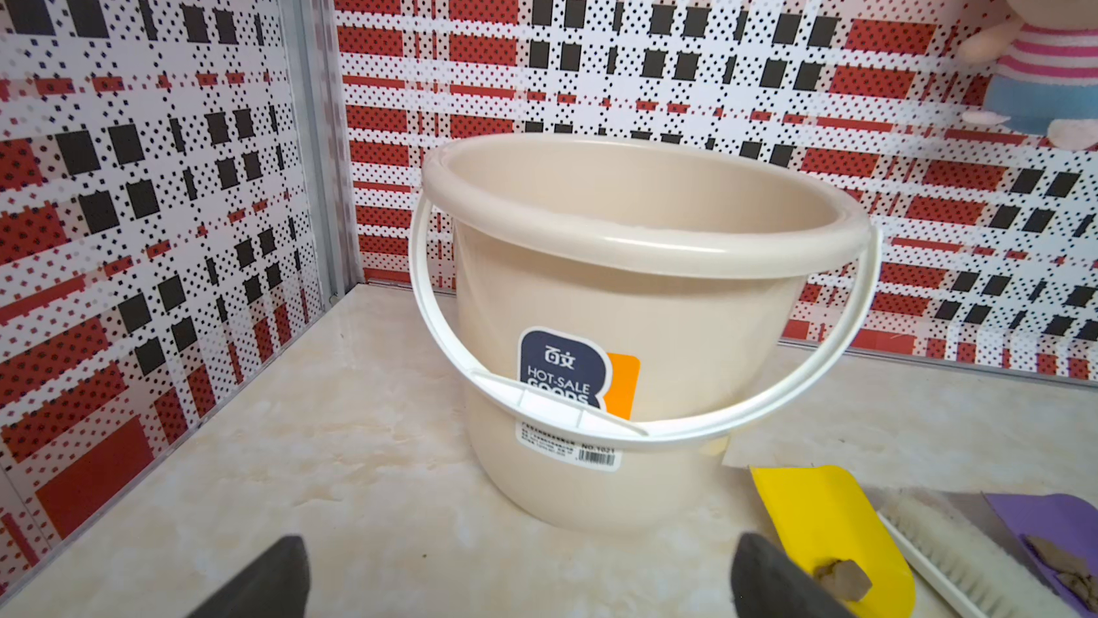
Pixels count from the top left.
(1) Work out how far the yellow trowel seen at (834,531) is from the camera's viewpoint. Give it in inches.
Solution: Looks like 10in.
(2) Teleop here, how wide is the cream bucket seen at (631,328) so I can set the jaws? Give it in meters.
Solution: Approximately 0.18m.
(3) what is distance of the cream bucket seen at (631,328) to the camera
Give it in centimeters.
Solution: 17cm from the camera.
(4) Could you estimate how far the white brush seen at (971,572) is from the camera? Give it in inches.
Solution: It's roughly 9in from the lens.
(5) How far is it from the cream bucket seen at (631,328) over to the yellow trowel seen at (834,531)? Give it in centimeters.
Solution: They're about 21cm apart.
